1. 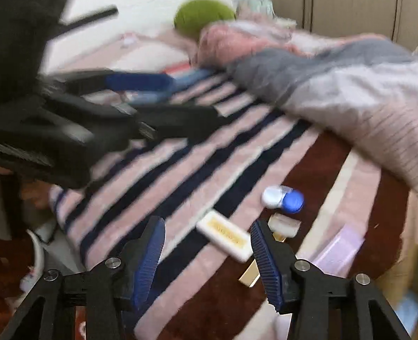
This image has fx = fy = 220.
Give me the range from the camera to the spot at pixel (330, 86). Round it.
About 36 centimeters.
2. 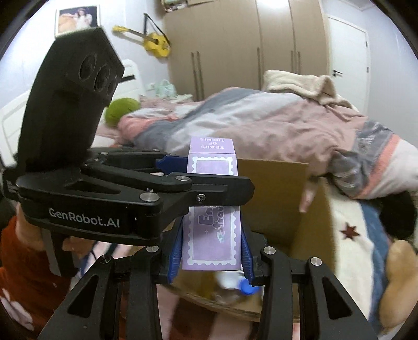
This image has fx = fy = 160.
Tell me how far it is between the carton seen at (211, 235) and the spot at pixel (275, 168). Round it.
Roughly 14 centimeters.
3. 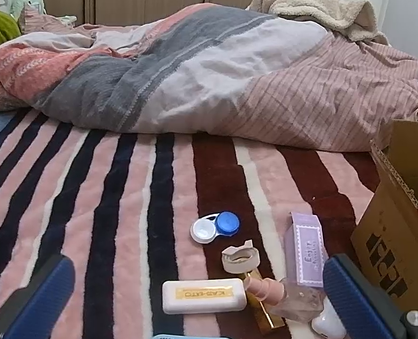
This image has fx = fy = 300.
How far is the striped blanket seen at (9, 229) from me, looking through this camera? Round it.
About 32 centimeters.
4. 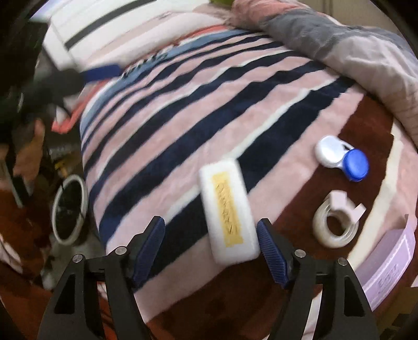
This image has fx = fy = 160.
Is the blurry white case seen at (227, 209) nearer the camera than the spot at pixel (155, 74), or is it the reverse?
The blurry white case seen at (227, 209) is nearer.
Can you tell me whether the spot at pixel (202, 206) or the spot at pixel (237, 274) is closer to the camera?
That would be the spot at pixel (237, 274).
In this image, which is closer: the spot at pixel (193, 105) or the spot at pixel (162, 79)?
Going with the spot at pixel (193, 105).
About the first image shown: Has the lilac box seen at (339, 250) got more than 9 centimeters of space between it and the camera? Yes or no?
Yes
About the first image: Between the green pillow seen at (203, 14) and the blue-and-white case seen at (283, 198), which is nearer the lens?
The blue-and-white case is closest.
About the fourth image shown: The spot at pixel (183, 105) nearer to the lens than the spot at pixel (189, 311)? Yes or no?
No
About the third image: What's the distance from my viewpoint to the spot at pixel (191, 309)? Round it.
That's 27 centimeters.
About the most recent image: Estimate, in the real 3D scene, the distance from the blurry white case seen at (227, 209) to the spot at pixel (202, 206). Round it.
approx 3 centimeters
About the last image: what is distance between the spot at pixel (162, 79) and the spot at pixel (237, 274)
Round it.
Approximately 34 centimeters.
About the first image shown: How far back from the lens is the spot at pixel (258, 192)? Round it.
Close to 32 centimeters.
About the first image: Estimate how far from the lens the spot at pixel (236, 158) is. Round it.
Roughly 38 centimeters.
